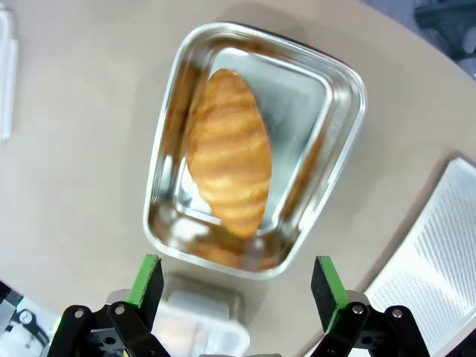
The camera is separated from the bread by 7.6 inches.
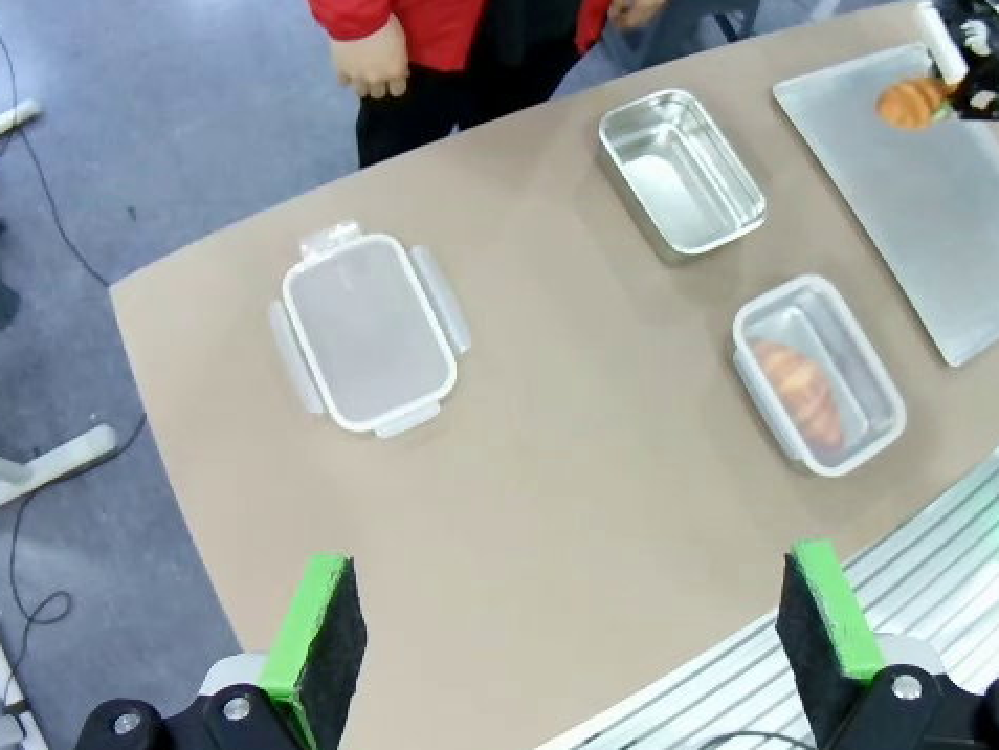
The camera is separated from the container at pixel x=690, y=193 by 32.6 inches.
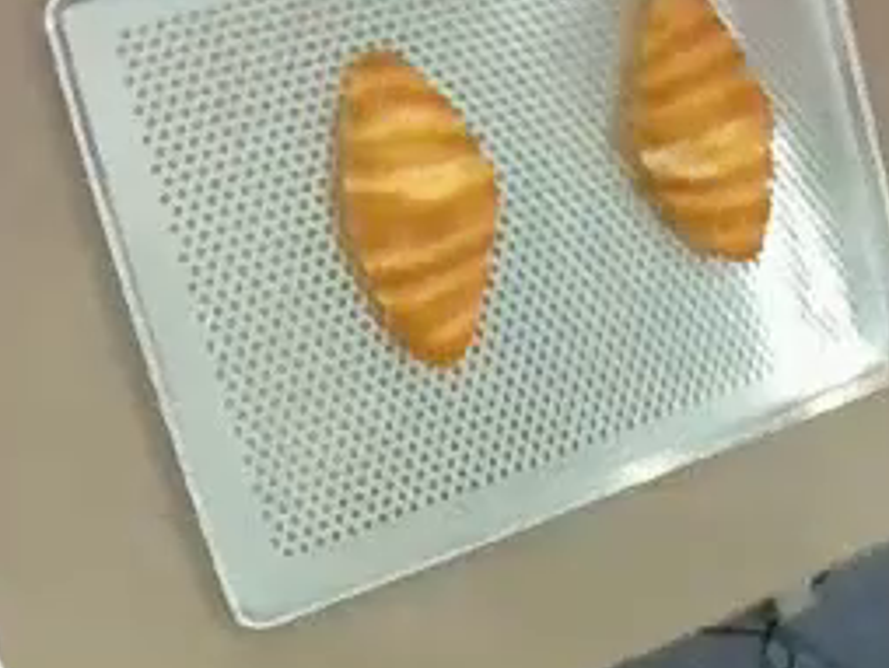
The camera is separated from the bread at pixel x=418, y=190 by 21.5 inches.
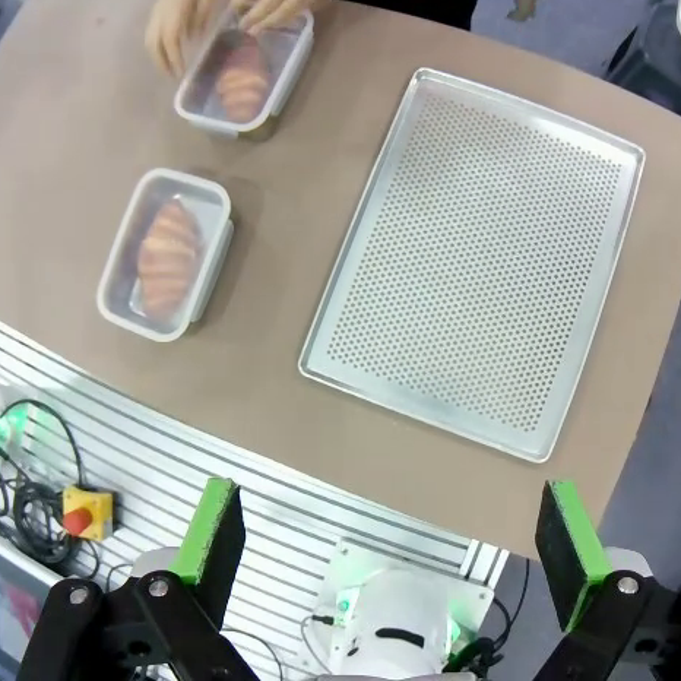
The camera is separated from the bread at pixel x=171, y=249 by 23.1 inches.
